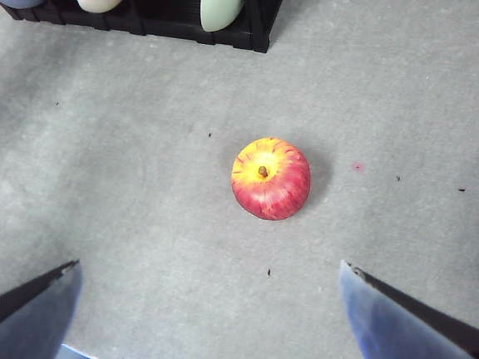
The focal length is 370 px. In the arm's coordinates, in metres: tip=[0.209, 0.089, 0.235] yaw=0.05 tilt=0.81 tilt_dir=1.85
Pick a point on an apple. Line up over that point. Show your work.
Apple: at (271, 178)
Spot straight below the gripper: (274, 325)
Offset right in the image ≈ 0.009 m
Offset up in the image ≈ 0.115 m
Image right, in the arm's axes = (cos(yaw), sin(yaw)) = (cos(0.05), sin(0.05)) = (0.999, 0.050)
Image up, in the arm's axes = (-sin(yaw), cos(yaw)) = (-0.050, 0.999)
Move = offset right * image right + offset up * image up = 0.009 * (0.999, 0.050) + 0.115 * (-0.050, 0.999) = (0.003, 0.115) m
Goal = tip + move = (0.209, 0.089) + (0.003, 0.115) = (0.212, 0.204) m
Distance to move = sqrt(0.003^2 + 0.115^2) = 0.115 m
Lined up before the move (within 0.02 m)? 0.115 >= 0.02, so no
